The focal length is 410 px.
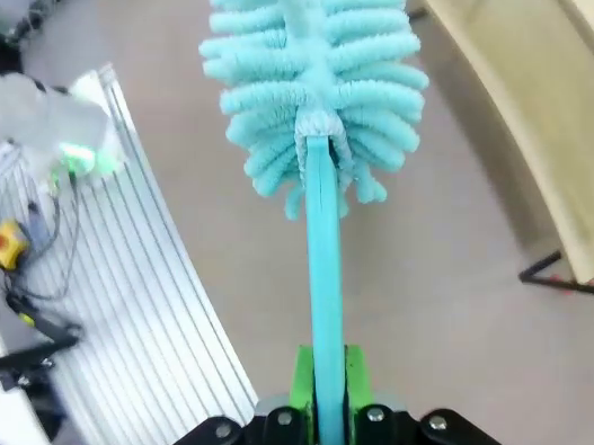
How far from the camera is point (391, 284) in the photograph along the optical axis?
1.632 ft

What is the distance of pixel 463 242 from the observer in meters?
0.476

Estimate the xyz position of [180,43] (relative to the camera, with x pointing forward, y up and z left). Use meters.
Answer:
(0.605, 0.291, 0.185)

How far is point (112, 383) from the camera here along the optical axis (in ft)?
2.444

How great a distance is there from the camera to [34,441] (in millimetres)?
644

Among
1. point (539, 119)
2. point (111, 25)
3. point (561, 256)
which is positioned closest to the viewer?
point (539, 119)

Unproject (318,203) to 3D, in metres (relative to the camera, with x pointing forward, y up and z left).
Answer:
(0.121, 0.006, -0.006)

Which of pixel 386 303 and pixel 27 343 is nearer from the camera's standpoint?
pixel 386 303

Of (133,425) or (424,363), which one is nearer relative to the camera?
(424,363)

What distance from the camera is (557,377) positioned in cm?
42.7

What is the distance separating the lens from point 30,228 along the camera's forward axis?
2.591 feet

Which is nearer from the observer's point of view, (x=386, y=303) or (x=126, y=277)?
(x=386, y=303)

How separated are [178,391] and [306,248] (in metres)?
0.412

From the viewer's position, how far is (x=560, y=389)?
1.392 ft

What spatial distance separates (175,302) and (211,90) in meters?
0.381

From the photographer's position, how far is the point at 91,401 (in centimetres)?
75.3

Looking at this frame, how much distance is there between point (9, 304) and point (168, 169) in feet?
1.834

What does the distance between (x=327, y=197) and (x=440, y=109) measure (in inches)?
17.13

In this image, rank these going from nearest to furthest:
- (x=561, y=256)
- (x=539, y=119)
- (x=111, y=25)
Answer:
(x=539, y=119) → (x=561, y=256) → (x=111, y=25)

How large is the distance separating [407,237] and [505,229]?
4.91 inches

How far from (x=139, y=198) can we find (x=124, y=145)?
0.473 ft

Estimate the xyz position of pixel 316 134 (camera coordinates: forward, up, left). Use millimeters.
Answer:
(121, 26, -6)

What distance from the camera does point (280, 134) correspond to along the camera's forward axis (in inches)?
5.42
